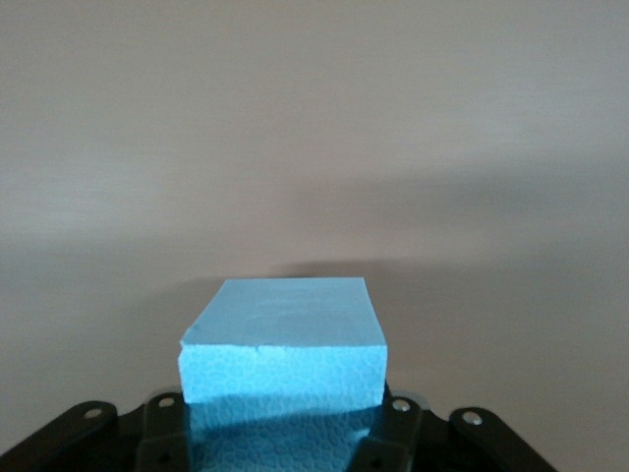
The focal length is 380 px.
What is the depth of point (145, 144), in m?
0.189
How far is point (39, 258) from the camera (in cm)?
19.3
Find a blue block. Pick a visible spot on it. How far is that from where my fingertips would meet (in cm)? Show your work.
Where the fingertips would meet: at (293, 384), depth ≈ 16.4 cm
Blue block: at (282, 359), depth ≈ 11.2 cm
Ahead = object depth - fingertip depth = 11.2 - 16.4 = -5.2 cm
Right of the fingertips ≈ 0.0 cm
Down from the fingertips ≈ -2.7 cm
Straight-line distance = sqrt(ahead^2 + right^2 + down^2) = sqrt((-5.2)^2 + 0.0^2 + (-2.7)^2) = 5.9 cm
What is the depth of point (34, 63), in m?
0.182
